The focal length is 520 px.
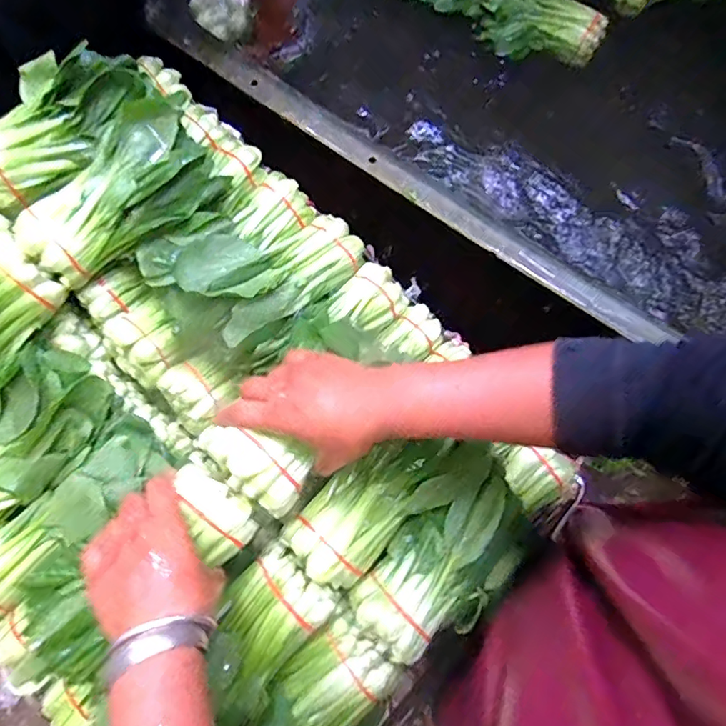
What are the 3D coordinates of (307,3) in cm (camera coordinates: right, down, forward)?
(-8.4, -54.7, 79.8)

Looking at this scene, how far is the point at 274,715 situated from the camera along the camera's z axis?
448 millimetres

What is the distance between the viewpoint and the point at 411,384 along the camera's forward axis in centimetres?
39.6

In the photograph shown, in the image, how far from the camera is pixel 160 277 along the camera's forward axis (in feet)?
1.857

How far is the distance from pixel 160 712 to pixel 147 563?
107 millimetres

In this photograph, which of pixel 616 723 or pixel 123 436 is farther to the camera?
pixel 123 436

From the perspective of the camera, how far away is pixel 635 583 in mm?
320

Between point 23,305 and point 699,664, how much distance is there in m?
0.618

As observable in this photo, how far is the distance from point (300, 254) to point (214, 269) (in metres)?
0.099

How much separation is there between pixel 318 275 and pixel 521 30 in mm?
544

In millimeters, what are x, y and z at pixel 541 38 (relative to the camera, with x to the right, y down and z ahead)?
(279, -506, 816)

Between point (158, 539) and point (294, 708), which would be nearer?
point (158, 539)

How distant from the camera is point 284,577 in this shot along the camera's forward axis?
467 mm

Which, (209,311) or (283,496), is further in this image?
(209,311)

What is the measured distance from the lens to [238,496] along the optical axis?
0.452 m

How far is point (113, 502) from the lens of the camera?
19.22 inches

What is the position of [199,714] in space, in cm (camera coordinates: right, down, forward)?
(-9.7, 20.9, 31.2)

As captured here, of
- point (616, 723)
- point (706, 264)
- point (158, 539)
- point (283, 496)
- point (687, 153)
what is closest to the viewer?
point (616, 723)

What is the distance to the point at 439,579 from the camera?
1.549 feet

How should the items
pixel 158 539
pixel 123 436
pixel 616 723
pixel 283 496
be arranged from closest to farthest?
pixel 616 723
pixel 158 539
pixel 283 496
pixel 123 436

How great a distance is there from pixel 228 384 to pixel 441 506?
27.8 cm

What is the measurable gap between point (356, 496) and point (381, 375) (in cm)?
13.7

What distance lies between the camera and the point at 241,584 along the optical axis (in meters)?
0.471
